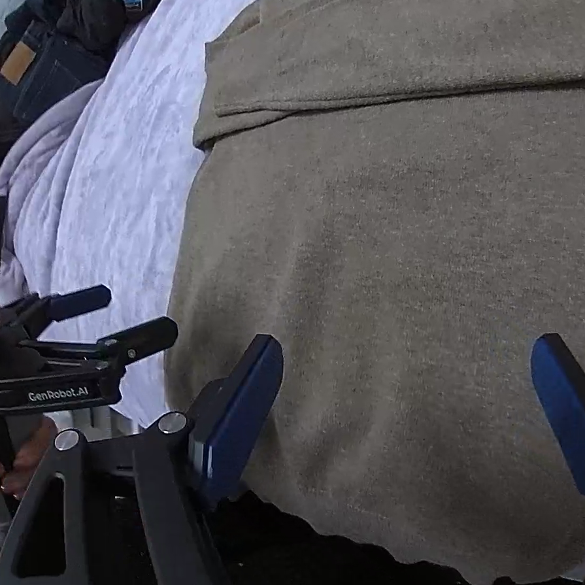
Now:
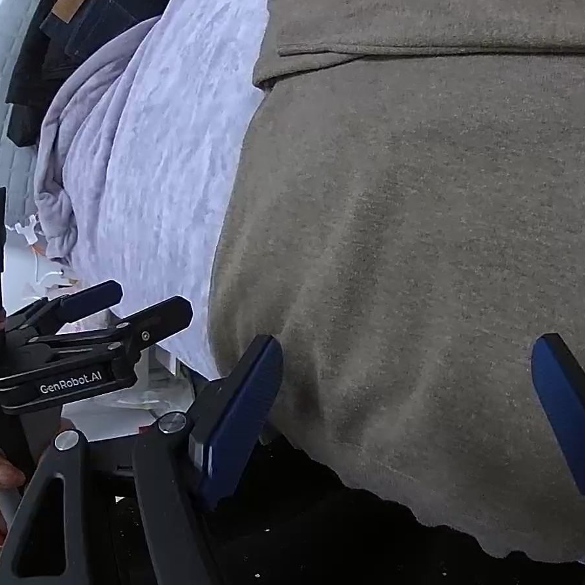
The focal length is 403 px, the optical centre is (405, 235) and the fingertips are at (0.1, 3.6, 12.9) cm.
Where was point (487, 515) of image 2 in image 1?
[464, 543]
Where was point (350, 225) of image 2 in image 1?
[292, 275]
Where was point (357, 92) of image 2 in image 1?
[292, 147]
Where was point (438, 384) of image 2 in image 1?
[393, 420]
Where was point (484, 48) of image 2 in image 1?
[408, 94]
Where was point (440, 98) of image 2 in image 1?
[369, 146]
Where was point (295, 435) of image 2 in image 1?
[262, 488]
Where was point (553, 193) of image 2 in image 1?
[482, 223]
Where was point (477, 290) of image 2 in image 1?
[419, 325]
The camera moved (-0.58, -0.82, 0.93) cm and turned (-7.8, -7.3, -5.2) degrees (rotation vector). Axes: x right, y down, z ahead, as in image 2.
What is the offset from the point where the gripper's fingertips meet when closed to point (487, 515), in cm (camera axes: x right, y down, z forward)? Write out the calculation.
Same point in image 1: (464, 543)
Lens distortion: too large to triangulate
Depth by eye ≈ 18.6 cm
Right of the camera ≈ 4.7 cm
Down from the camera ≈ 16.0 cm
Offset = (right, down, depth) − fingertips = (4.7, 16.0, 18.6) − (0.1, 3.6, 12.9) = (4.6, 12.4, 5.7) cm
Between the fingers? no
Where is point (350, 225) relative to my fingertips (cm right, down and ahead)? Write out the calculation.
Same point in image 1: (292, 275)
Lens distortion: too large to triangulate
Depth by eye ≈ 26.7 cm
Right of the camera = (x − centre x) × depth ÷ focal length = (350 − 405) × 26.7 ÷ 403 = -3.6 cm
Down from the camera = (y − centre y) × depth ÷ focal length = (225 − 235) × 26.7 ÷ 403 = -0.7 cm
Offset = (right, down, depth) − fingertips = (-3.6, -0.7, 26.7) − (0.1, 3.6, 12.9) = (-3.7, -4.3, 13.8) cm
Between the fingers? no
